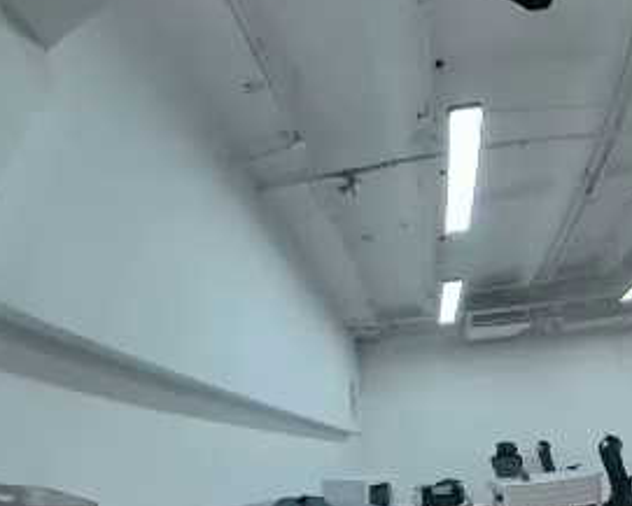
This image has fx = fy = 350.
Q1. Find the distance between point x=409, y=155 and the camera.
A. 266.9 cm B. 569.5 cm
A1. A

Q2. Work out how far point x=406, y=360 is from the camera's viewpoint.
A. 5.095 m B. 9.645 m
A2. A

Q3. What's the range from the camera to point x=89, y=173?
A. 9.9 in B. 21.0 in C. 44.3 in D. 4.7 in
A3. C

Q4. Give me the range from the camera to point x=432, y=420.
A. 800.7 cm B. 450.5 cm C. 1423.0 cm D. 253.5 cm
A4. B

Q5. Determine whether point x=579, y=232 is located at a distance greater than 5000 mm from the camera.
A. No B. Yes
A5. A

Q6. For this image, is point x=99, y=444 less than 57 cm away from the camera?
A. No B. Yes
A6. A

